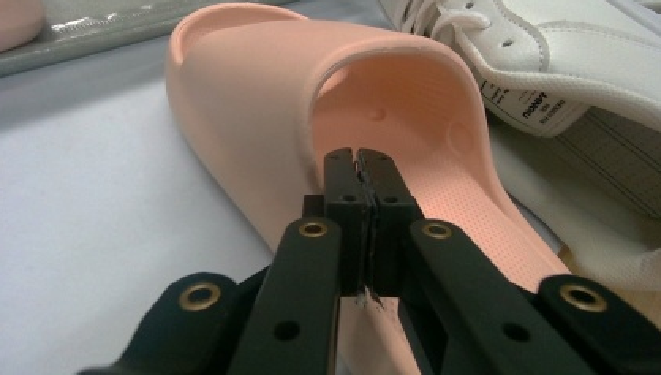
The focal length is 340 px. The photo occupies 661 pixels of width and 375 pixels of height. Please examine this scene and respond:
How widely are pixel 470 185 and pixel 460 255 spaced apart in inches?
3.99

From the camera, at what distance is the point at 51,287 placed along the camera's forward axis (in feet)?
0.413

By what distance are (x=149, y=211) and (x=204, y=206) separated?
0.076ft

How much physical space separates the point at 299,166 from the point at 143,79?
0.504 ft

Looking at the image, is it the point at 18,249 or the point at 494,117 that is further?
the point at 494,117

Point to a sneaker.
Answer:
(551,45)

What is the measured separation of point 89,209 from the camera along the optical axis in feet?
0.479

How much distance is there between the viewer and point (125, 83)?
0.195 metres

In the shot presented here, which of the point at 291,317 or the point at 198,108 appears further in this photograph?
the point at 198,108

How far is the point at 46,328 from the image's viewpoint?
0.386ft

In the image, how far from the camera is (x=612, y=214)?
0.189 metres

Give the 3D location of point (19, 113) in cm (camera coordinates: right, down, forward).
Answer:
(-15.5, -3.7, 17.1)

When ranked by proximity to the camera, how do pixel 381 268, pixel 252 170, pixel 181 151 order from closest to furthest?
1. pixel 381 268
2. pixel 252 170
3. pixel 181 151

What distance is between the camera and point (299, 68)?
9.1 cm

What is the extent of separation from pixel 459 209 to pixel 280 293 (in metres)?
0.120

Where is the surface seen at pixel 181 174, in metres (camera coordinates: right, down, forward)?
(-0.071, -0.006, 0.164)

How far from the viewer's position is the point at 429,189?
16.2 centimetres

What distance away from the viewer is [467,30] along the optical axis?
0.557ft
